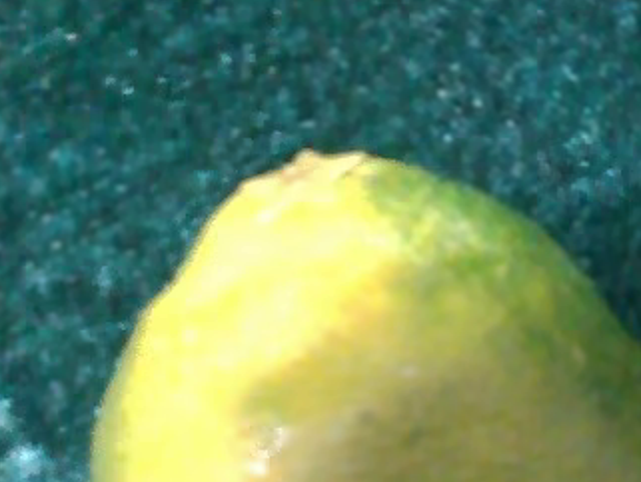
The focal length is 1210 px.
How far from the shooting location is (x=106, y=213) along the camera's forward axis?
0.14 meters

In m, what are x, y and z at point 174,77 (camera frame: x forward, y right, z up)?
(0.131, -0.015, 0.017)

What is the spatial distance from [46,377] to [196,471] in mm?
52

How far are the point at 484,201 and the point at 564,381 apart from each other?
2.2cm

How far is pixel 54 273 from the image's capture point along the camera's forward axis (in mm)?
137

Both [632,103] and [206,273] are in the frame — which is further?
[632,103]

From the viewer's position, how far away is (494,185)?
5.28 inches

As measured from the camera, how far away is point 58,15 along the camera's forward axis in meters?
0.13

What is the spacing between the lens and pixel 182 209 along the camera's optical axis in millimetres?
135

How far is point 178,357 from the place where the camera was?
100 mm

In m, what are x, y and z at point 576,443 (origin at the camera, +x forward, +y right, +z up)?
(0.092, 0.020, -0.015)

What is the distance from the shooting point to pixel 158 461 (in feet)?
0.32

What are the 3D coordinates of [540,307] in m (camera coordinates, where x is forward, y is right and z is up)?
(0.097, 0.018, -0.005)

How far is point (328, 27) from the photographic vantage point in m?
0.13

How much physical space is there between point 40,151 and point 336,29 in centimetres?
3.4

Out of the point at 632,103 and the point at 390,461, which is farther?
the point at 632,103

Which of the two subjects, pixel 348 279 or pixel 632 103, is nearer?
pixel 348 279

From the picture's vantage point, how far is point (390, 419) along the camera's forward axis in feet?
0.30

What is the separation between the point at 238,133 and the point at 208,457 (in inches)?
1.90

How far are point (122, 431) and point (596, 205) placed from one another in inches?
2.38
